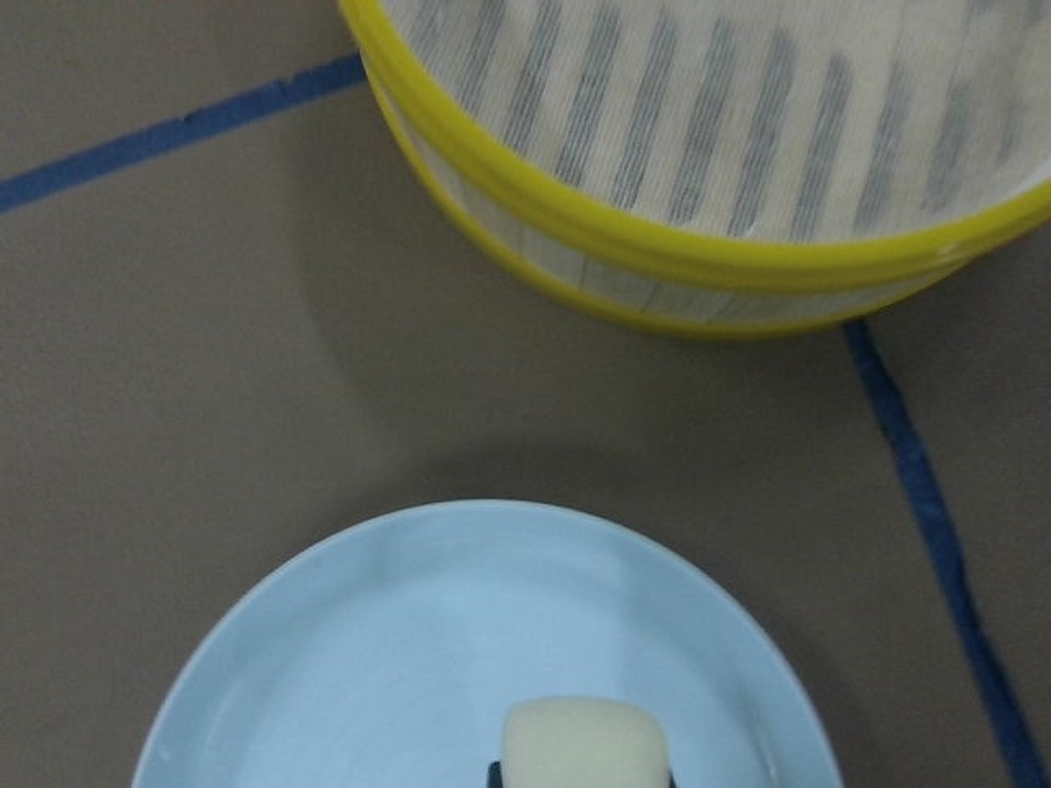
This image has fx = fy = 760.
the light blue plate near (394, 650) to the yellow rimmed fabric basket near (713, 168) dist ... 15.7 centimetres
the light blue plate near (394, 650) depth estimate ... 21.2 centimetres
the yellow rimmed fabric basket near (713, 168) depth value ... 20.2 centimetres
